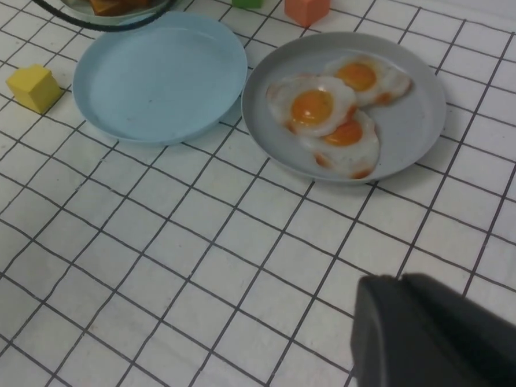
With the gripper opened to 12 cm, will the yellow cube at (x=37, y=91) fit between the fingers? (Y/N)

Y

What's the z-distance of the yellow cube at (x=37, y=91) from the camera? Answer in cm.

55 cm

